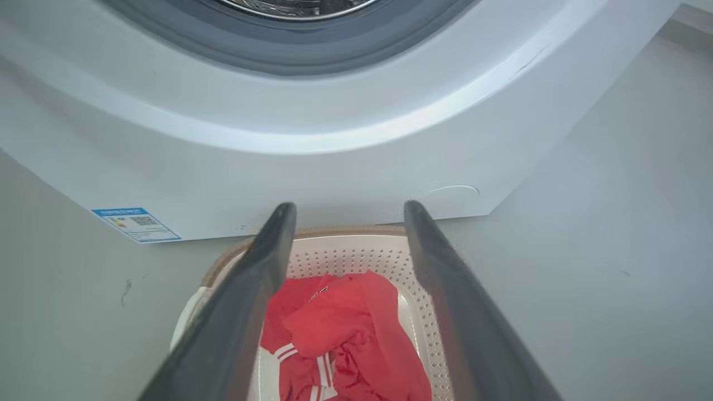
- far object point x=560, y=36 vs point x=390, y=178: point x=390, y=178
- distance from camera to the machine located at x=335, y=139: 30.3cm
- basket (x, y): x=346, y=256
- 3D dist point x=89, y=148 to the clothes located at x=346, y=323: 32.4cm
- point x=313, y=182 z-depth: 35.0cm
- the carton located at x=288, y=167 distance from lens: not in frame
